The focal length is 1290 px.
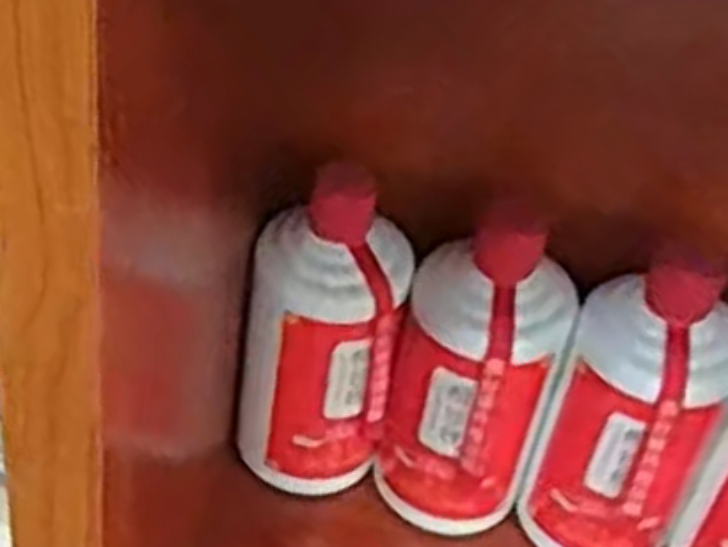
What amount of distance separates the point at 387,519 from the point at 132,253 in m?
0.200

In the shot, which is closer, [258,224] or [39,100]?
[39,100]

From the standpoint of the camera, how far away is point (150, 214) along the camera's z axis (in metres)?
0.616

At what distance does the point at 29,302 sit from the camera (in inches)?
14.66

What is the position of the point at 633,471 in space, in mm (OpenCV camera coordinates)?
(122, 91, 616)

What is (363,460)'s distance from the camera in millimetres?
686

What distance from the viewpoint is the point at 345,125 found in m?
0.609

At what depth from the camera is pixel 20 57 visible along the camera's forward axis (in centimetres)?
32.0

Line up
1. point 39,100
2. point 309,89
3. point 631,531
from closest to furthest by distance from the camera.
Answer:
1. point 39,100
2. point 309,89
3. point 631,531

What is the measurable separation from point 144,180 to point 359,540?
224 millimetres

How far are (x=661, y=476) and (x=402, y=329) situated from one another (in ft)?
0.460

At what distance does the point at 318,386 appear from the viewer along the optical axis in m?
0.636

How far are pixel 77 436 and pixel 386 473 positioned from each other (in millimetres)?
298

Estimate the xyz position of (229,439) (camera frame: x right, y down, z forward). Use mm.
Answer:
(-71, 88, 678)

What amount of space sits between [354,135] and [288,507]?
20.3 centimetres

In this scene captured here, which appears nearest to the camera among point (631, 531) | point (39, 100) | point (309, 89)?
point (39, 100)

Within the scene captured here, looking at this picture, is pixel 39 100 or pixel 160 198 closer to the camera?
pixel 39 100

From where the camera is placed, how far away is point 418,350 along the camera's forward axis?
0.637m

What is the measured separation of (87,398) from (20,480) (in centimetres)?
5.4

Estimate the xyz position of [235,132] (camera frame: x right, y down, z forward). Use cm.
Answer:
(-6.0, -6.6, 60.2)

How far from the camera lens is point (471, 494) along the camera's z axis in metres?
0.656

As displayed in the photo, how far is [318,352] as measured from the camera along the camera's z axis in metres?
0.620

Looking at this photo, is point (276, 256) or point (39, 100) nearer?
point (39, 100)
